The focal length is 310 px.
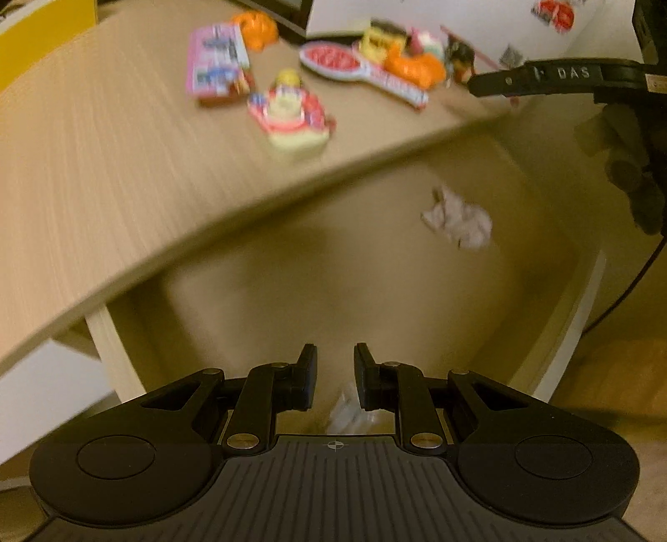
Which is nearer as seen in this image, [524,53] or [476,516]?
[476,516]

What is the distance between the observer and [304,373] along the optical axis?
0.338ft

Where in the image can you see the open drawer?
(354,271)

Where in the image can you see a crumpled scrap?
(459,223)

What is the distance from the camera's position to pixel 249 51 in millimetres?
201

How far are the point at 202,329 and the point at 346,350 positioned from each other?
122 millimetres

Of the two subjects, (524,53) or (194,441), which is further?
(524,53)

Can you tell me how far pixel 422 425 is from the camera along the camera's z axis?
0.220 feet

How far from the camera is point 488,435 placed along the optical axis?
5.8 cm

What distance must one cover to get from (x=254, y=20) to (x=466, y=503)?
0.316 meters

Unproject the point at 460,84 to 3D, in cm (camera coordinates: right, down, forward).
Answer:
(13.5, -21.7, 27.1)

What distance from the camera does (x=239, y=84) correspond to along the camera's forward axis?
158mm

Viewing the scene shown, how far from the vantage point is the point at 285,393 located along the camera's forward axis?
95 mm

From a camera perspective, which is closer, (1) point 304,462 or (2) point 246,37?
(1) point 304,462

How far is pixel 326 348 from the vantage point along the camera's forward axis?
0.256 metres

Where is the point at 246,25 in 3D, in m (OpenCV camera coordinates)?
(-0.078, -0.218, 0.188)

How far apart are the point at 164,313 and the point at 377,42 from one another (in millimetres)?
305

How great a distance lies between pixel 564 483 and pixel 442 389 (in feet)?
0.175

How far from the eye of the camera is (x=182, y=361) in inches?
8.61
